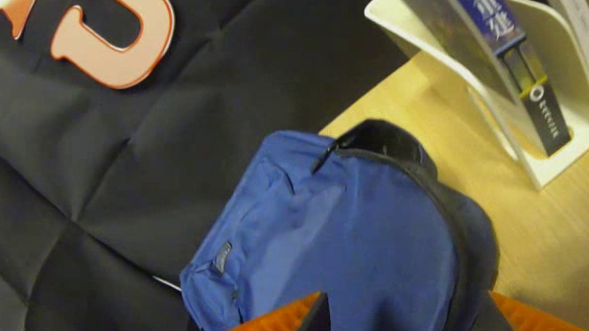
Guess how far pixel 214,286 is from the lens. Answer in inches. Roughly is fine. 15 in
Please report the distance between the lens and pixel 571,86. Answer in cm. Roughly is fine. 17 cm
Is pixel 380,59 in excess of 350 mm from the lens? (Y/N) Y
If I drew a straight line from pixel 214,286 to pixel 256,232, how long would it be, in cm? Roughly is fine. 10 cm
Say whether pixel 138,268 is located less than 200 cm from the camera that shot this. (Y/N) Y
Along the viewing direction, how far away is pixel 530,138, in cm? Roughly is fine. 22 cm
